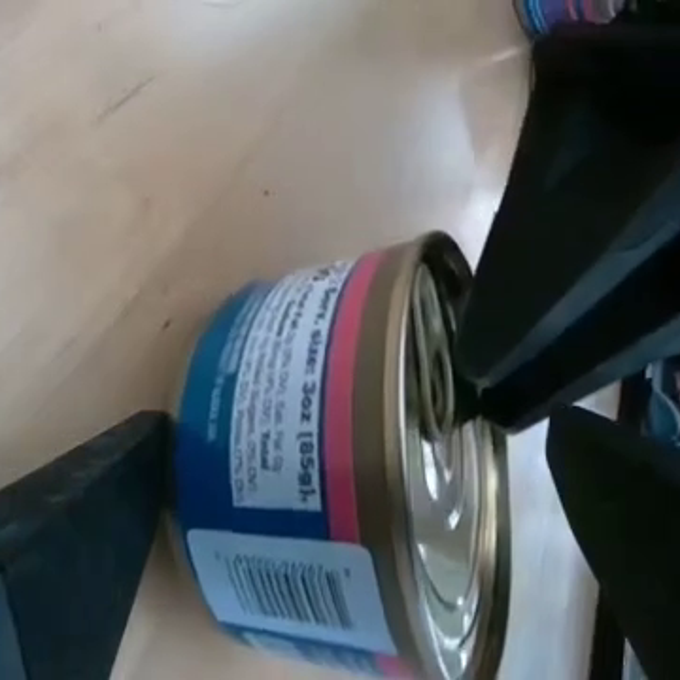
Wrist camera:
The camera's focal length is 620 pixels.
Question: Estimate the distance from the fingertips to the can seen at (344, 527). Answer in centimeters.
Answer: 2.6

